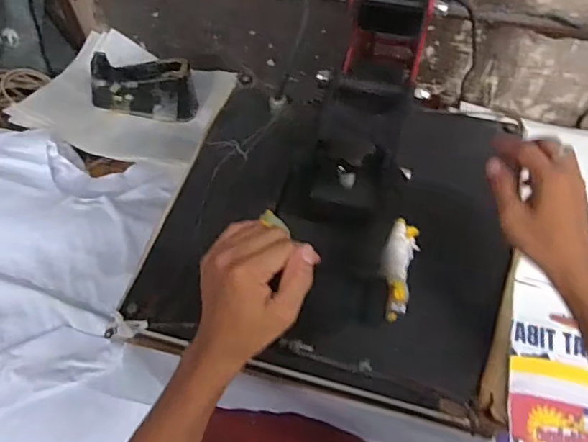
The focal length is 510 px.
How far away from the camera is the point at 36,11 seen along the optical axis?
0.967m

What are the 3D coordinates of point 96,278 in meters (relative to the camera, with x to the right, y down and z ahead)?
(-0.307, 0.090, 0.787)

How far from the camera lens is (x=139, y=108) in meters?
1.034

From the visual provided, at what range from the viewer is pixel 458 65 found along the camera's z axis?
0.968 metres

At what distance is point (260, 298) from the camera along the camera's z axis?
0.380m

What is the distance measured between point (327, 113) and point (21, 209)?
0.587 meters

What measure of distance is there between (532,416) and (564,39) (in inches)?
24.37

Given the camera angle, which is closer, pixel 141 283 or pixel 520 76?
pixel 141 283

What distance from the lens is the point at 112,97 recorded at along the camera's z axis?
3.349 feet

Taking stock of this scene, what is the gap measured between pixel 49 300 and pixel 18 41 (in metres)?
0.551

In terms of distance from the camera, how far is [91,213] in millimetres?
858

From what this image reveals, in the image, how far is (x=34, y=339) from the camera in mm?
748

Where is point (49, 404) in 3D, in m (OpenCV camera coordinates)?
(-0.348, 0.261, 0.720)

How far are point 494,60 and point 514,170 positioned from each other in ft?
1.928

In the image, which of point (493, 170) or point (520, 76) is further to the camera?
point (520, 76)

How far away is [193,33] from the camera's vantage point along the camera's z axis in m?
1.081

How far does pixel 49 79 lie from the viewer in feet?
3.483

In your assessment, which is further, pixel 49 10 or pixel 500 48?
pixel 49 10

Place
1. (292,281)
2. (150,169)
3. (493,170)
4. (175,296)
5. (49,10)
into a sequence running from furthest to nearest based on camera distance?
(49,10)
(150,169)
(175,296)
(493,170)
(292,281)

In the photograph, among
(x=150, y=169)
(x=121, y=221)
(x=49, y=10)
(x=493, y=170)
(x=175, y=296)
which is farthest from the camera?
(x=49, y=10)

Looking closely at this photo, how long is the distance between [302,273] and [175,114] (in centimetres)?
75.1

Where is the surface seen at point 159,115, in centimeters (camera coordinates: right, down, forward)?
(-27.8, -21.7, 104.5)

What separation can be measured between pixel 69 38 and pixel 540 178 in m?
1.039
